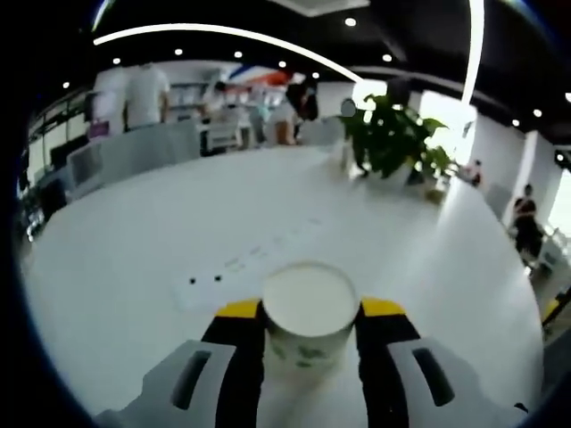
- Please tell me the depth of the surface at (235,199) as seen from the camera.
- The distance from the camera to the surface at (235,199) is 39.0 cm.
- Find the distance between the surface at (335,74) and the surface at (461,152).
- The Euclidean distance from the surface at (335,74) to the surface at (461,152) measures 426.0 cm.
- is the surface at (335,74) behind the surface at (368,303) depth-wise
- Yes.
